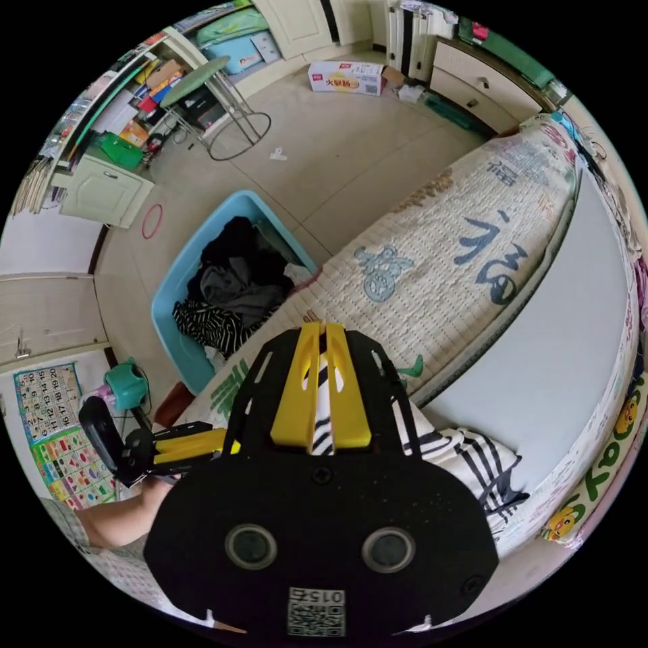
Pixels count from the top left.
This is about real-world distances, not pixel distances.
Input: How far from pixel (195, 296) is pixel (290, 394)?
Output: approximately 58 centimeters
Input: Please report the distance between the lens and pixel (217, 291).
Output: approximately 46 centimeters
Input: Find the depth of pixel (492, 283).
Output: approximately 17 centimeters
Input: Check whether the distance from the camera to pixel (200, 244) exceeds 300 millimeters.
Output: yes
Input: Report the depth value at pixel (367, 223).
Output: approximately 59 centimeters
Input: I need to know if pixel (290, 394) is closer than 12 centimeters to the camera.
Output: yes
